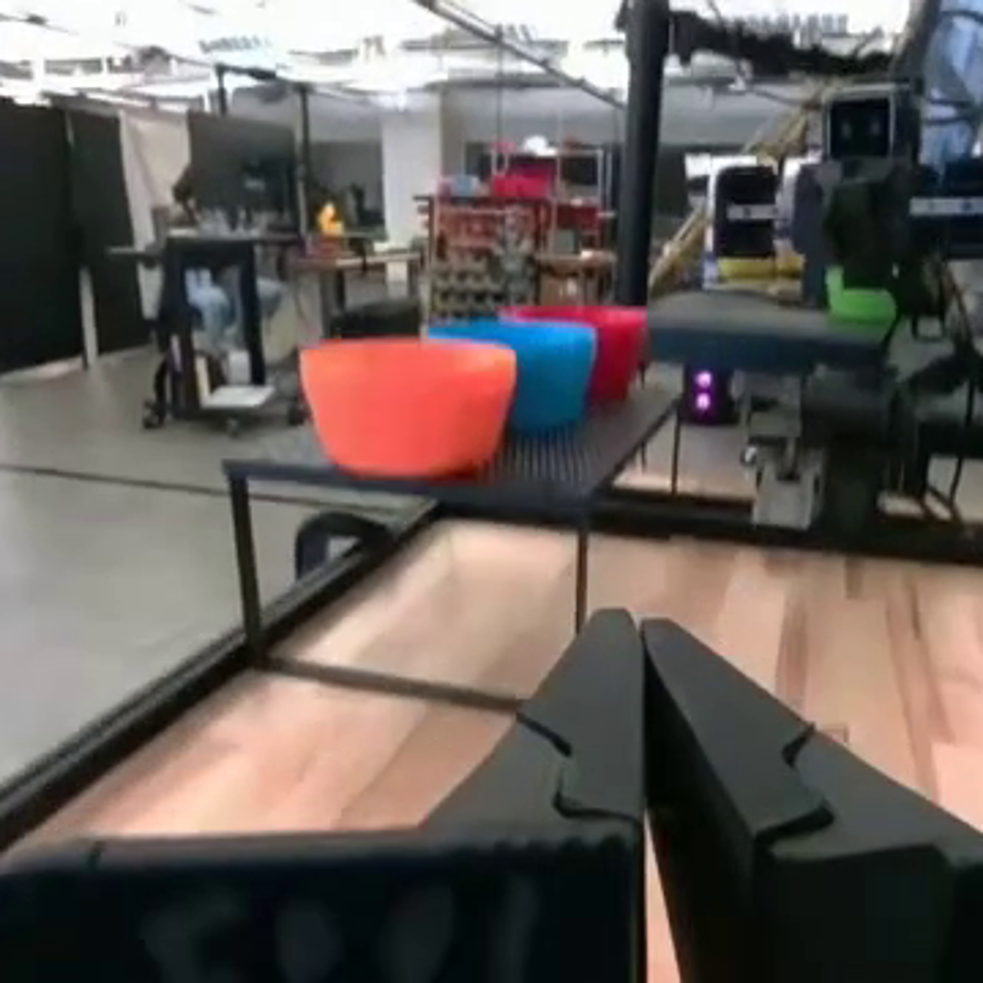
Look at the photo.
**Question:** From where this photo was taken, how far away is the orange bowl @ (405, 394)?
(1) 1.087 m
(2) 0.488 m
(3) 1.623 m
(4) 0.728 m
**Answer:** 2

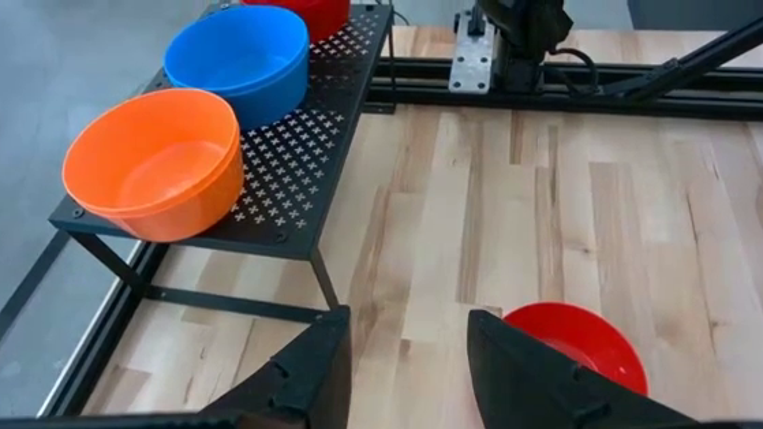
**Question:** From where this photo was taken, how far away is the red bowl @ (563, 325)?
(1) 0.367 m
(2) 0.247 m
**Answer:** 1

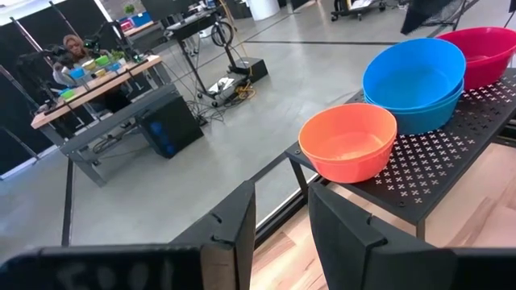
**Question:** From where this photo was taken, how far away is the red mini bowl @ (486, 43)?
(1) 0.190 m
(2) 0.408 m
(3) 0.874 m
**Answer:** 2

